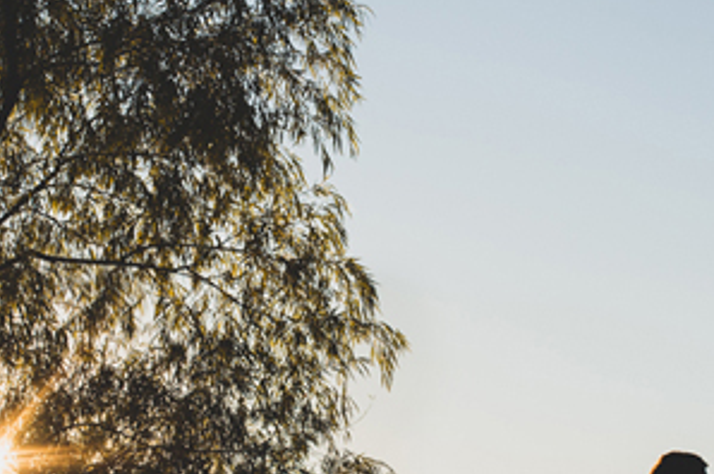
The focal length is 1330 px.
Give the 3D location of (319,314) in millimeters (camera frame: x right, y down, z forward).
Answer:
(-351, 717, 12366)

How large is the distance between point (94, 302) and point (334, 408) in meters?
2.39

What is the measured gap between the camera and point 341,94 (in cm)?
1313

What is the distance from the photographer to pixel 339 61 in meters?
13.1

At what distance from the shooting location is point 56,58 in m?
11.5

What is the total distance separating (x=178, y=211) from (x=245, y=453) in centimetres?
227

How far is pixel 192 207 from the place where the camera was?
39.8 feet

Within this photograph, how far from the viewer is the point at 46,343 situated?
11774mm

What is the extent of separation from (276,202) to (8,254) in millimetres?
2581

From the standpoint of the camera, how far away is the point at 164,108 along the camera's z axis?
11.7m

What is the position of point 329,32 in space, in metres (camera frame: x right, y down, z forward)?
(-0.28, -2.05, 13.15)

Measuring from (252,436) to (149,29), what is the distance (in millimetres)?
3725

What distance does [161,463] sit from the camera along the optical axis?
1102cm

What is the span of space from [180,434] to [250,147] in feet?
8.84

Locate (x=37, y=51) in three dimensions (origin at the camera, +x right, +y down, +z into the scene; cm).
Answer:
(-281, -163, 1146)

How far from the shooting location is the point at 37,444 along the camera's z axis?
11.3 meters

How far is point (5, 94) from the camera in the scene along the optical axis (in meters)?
11.4

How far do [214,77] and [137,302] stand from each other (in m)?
2.21
